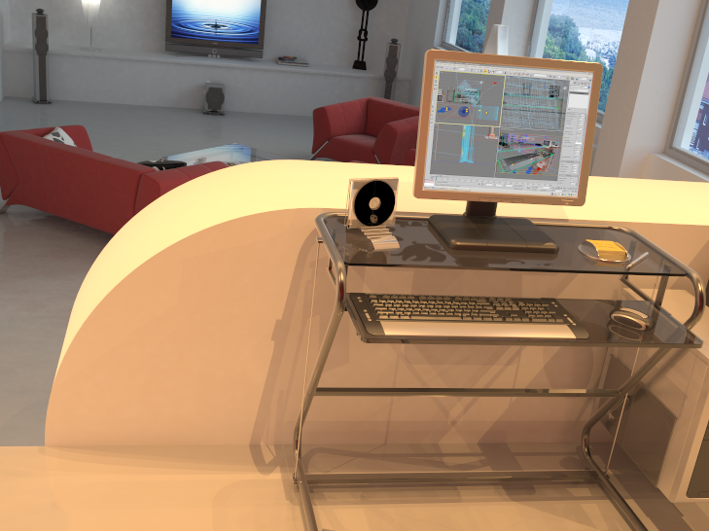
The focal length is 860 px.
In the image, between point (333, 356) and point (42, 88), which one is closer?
point (333, 356)

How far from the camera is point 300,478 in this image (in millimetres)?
2330

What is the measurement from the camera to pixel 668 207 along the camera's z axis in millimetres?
2690

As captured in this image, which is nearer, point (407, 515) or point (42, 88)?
point (407, 515)

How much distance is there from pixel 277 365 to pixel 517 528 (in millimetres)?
789

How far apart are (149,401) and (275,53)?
10.6 meters

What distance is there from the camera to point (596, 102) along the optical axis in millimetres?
2194

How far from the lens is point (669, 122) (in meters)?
6.17

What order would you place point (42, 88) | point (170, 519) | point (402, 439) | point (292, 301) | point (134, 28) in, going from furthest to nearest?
point (134, 28) → point (42, 88) → point (402, 439) → point (292, 301) → point (170, 519)

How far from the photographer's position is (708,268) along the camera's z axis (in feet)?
8.54

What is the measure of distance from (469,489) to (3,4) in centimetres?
1071

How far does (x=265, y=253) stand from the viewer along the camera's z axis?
2313mm

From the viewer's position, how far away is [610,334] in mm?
2022

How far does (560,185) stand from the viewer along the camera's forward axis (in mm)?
2221

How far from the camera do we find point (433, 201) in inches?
97.1

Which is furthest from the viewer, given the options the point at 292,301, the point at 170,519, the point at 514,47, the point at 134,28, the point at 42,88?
the point at 134,28

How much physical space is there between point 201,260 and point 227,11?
10287 mm

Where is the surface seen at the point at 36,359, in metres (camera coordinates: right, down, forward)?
(-1.82, 0.54, 4.87)

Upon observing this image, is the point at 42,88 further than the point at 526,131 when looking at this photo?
Yes

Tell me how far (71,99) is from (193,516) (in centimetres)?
1037

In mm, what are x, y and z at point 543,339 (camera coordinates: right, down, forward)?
(423, 167, 1948)

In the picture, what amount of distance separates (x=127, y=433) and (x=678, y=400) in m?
1.50

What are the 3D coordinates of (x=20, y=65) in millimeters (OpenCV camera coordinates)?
(-4389, -2628, 11268)
